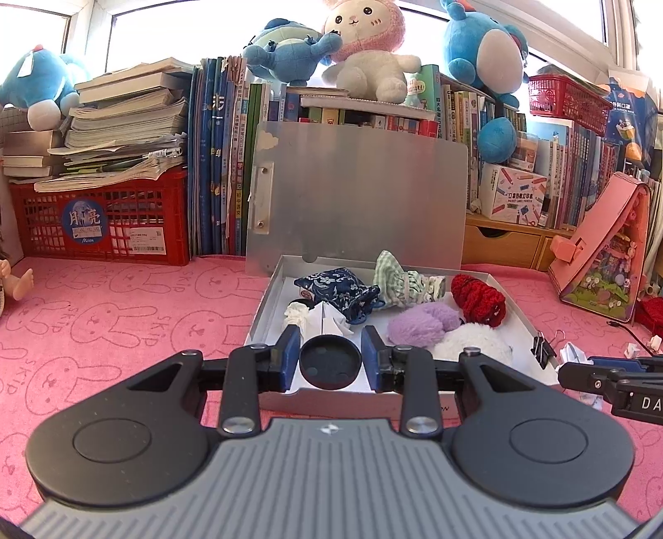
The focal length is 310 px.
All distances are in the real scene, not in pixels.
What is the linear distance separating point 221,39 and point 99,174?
411mm

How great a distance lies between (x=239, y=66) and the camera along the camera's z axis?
349mm

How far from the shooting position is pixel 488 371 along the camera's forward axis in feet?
0.277

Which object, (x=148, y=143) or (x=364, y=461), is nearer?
(x=364, y=461)

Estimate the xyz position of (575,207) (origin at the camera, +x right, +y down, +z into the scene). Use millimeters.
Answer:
(545, -119, 526)

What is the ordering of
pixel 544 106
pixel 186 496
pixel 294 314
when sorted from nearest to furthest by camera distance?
1. pixel 186 496
2. pixel 294 314
3. pixel 544 106

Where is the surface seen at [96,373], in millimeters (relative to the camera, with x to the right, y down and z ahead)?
(-220, 105, 214)

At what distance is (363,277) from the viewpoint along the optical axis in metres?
0.414

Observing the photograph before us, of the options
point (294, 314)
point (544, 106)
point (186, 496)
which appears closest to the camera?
point (186, 496)

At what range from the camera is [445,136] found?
486mm

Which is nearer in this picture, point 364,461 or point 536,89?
point 364,461

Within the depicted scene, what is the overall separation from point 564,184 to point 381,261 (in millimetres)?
455

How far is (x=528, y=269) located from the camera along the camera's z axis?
499 mm

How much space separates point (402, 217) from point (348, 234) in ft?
0.275

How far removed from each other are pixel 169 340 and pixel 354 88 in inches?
17.08

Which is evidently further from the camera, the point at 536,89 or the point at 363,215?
the point at 536,89

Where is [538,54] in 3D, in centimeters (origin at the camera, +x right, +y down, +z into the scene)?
(51.7, -51.6, 51.1)

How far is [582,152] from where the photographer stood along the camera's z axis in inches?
18.65

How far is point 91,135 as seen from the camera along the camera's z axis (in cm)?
32.5

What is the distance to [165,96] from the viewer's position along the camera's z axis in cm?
32.6

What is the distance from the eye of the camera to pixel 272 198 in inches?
16.43

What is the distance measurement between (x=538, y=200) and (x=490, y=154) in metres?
0.138

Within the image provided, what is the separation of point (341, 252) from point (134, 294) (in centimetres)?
29.1
